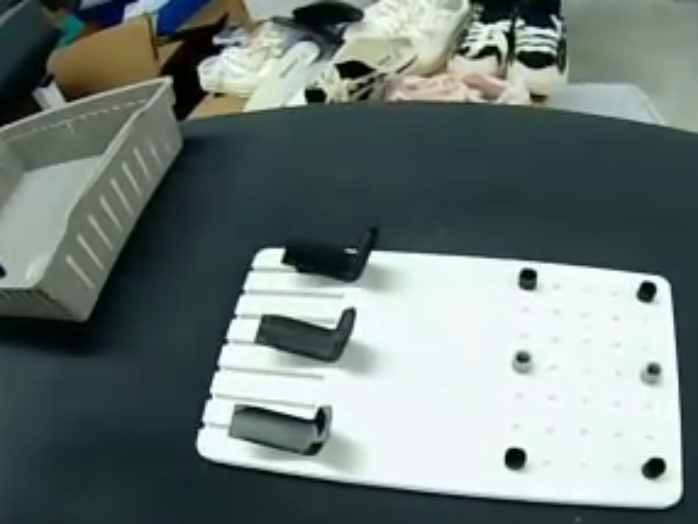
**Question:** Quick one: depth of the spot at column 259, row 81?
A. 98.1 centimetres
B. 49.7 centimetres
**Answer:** A. 98.1 centimetres

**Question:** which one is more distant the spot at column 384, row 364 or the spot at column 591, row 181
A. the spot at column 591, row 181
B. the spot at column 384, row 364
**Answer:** A. the spot at column 591, row 181

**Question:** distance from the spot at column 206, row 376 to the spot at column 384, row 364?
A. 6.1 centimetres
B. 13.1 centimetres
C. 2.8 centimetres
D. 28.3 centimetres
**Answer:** B. 13.1 centimetres

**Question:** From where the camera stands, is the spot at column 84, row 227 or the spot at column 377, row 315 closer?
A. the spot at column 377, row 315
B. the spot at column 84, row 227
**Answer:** A. the spot at column 377, row 315

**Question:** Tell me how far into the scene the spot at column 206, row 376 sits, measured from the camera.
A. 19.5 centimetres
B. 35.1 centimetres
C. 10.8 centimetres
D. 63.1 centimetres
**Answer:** B. 35.1 centimetres

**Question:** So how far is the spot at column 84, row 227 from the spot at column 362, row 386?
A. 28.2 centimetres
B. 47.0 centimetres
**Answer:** A. 28.2 centimetres

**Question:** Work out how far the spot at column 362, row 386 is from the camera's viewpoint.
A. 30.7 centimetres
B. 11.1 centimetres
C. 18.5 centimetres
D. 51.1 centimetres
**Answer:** A. 30.7 centimetres

